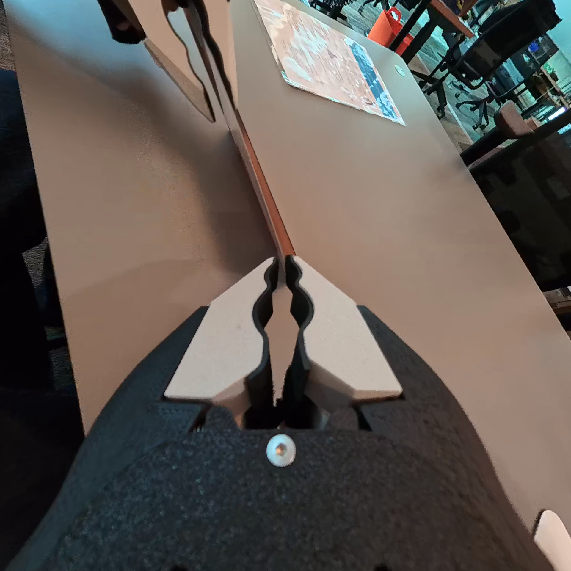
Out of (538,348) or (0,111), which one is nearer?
(0,111)

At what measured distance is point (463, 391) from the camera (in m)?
0.283

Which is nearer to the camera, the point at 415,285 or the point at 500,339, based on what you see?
the point at 415,285

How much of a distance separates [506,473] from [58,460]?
446 mm

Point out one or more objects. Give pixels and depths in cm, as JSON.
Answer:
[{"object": "orange bin", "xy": [389, 28], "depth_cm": 228.9}, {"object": "sheet", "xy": [262, 197], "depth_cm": 18.3}]

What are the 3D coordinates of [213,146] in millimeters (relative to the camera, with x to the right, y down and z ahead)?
(-72, -138, 238)

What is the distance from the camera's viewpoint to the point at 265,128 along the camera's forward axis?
11.23 inches

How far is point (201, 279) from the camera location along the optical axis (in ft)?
0.613

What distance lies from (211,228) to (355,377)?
7.01 inches

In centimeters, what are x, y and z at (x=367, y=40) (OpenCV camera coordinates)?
(19.2, -57.4, 56.1)

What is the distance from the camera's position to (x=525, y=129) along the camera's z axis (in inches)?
19.69

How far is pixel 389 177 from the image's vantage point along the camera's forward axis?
38.4 cm

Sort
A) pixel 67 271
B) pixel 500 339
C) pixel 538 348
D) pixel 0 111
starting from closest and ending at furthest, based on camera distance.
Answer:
pixel 67 271
pixel 0 111
pixel 500 339
pixel 538 348

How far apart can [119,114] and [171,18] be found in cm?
18.4

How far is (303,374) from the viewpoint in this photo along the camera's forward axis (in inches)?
2.80

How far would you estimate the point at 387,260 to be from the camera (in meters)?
0.305

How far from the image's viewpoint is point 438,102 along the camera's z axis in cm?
279.7

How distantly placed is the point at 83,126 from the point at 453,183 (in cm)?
59.7
